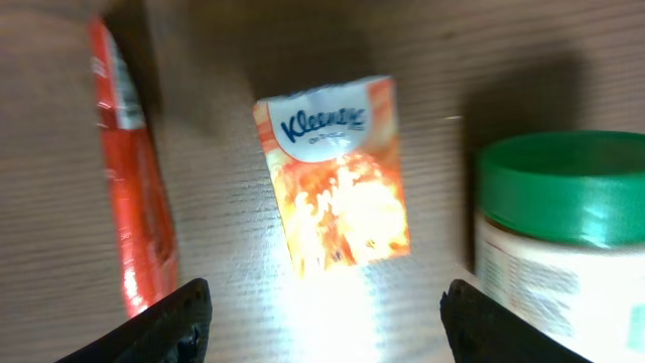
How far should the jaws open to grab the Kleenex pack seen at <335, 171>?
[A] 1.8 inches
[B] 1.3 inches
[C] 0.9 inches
A
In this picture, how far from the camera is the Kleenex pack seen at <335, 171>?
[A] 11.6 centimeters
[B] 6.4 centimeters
A
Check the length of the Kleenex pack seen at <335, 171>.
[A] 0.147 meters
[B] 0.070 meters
B
